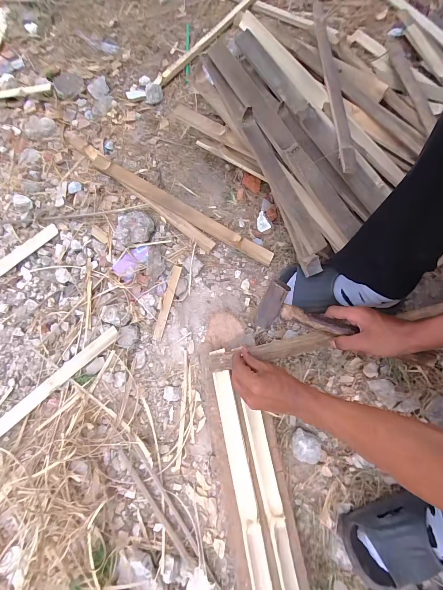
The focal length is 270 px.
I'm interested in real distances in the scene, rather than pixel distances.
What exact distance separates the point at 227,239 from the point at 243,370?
0.312 metres

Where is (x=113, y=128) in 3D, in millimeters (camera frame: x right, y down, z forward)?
(-281, -435, 715)

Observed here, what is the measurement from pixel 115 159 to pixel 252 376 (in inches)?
24.92

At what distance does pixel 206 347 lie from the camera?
523mm

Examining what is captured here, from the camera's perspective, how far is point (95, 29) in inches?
30.92

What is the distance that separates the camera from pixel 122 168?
0.666 metres

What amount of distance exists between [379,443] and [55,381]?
541 mm

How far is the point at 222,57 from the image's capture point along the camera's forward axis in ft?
1.815

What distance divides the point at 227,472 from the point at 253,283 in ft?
1.175

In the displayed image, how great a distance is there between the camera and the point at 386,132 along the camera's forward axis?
0.556 m

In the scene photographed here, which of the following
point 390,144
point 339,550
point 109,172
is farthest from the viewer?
point 109,172

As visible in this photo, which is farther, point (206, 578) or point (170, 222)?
point (170, 222)

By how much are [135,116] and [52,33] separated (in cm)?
40.1

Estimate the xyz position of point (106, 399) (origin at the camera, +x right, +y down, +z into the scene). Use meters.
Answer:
(-0.226, 0.205, 0.537)

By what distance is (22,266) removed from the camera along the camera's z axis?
623mm

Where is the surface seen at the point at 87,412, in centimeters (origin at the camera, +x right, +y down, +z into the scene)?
(-25.8, 22.5, 52.5)

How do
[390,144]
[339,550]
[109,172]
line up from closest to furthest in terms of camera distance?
[339,550] → [390,144] → [109,172]

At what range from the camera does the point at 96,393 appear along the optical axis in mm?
540

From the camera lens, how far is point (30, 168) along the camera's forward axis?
0.685 meters

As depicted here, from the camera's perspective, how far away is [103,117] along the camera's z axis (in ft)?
2.358

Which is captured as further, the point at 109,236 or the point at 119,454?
the point at 109,236

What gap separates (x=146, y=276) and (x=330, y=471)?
0.509 m
